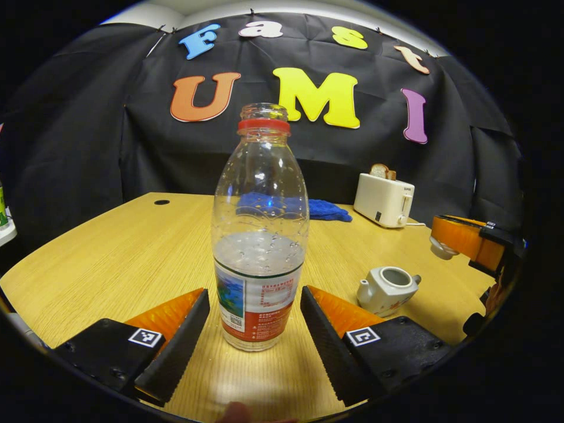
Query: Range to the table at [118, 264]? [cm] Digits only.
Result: 18.9
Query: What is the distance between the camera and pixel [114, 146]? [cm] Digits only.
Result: 50.9
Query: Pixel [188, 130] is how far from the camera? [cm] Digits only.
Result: 59.2
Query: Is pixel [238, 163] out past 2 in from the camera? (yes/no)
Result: Yes
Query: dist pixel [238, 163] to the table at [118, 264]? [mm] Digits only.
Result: 266
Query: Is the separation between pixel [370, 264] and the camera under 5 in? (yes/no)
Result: No
